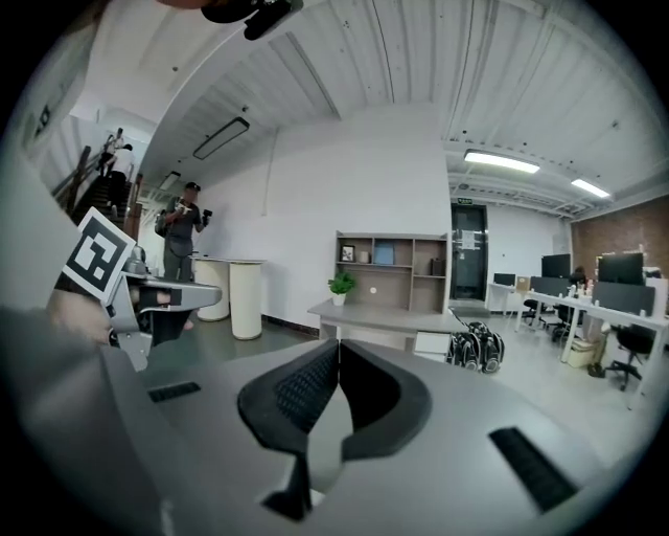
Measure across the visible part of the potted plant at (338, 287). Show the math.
Real span ≈ 23.0 cm
Endpoints: (332, 298), (348, 273)
Span in pixels = √((348 - 332)² + (298 - 273)²) = 30 px
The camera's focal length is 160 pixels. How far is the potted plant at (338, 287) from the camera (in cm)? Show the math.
Depth = focal length · real span / span in pixels = 160 · 23.0 / 30 = 122.7 cm
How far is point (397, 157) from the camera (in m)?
1.24
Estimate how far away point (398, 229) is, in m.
1.25
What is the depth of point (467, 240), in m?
3.12
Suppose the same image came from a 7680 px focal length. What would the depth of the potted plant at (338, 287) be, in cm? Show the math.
Depth = focal length · real span / span in pixels = 7680 · 23.0 / 30 = 5888.0 cm
